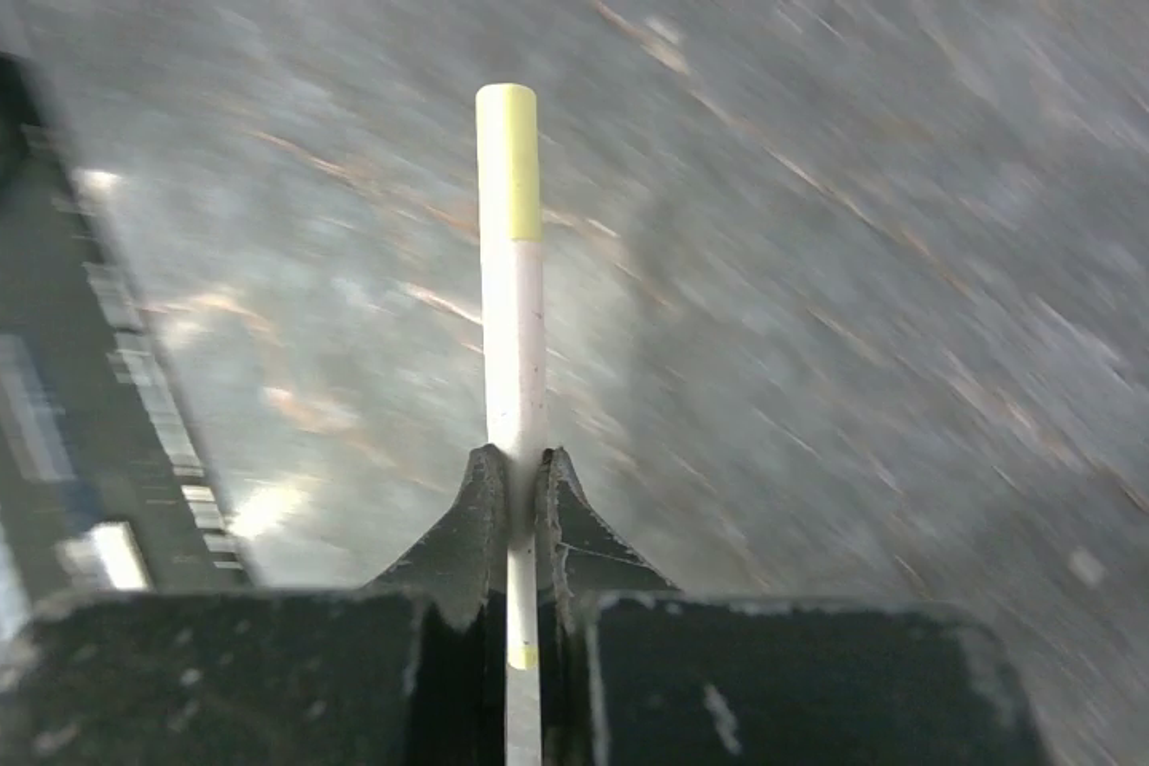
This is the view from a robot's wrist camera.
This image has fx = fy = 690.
Grasp planning: width of the yellow cap @ <506, 102>? Tell me briefly. The real-world width of the yellow cap @ <506, 102> is close to 1.2 cm.
Measure the yellow cap @ <506, 102> for me, longest side. Tell me briefly. Measured along its longest side, the yellow cap @ <506, 102> is about 2.9 cm.
How far away does the yellow cap @ <506, 102> sit from the point where this was shot? Tell me briefly. The z-distance from the camera to the yellow cap @ <506, 102> is 13.2 cm.
